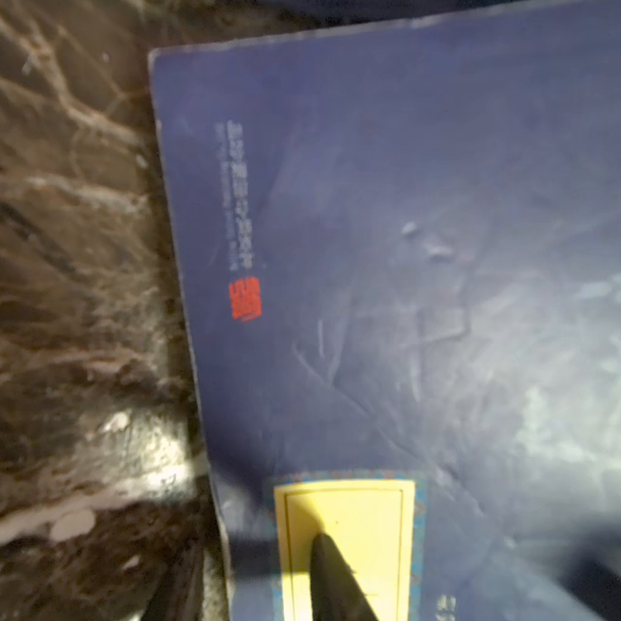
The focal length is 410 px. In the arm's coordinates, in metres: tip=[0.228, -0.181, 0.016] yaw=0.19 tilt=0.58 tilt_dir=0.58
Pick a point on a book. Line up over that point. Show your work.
Book: at (505, 217)
Spot straight below the gripper: (249, 561)
Gap right in the picture: about 0.036 m
Gap up in the picture: about 0.072 m
Picture right, in the arm's axes = (cos(yaw), sin(yaw)) = (cos(0.19), sin(0.19)) = (0.982, 0.189)
Picture up, in the arm's axes = (-sin(yaw), cos(yaw)) = (-0.189, 0.982)
Move = gap right * picture right + gap up * picture up = 0.036 * (0.982, 0.189) + 0.072 * (-0.189, 0.982) = (0.022, 0.078) m
Goal = tip + move = (0.228, -0.181) + (0.022, 0.078) = (0.250, -0.103) m
Distance to move = sqrt(0.022^2 + 0.078^2) = 0.081 m
Already lined up (within 0.02 m)? 0.081 >= 0.02, so no
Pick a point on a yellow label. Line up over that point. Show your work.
Yellow label: at (365, 510)
Spot straight below the gripper: (249, 561)
Gap right in the picture: about 0.020 m
Gap up in the picture: about 0.014 m
Picture right, in the arm's axes = (cos(yaw), sin(yaw)) = (cos(0.19), sin(0.19)) = (0.982, 0.189)
Picture up, in the arm's axes = (-sin(yaw), cos(yaw)) = (-0.189, 0.982)
Move = gap right * picture right + gap up * picture up = 0.020 * (0.982, 0.189) + 0.014 * (-0.189, 0.982) = (0.017, 0.018) m
Goal = tip + move = (0.228, -0.181) + (0.017, 0.018) = (0.245, -0.163) m
Distance to move = sqrt(0.017^2 + 0.018^2) = 0.025 m
Already lined up (within 0.02 m)? 0.025 >= 0.02, so no
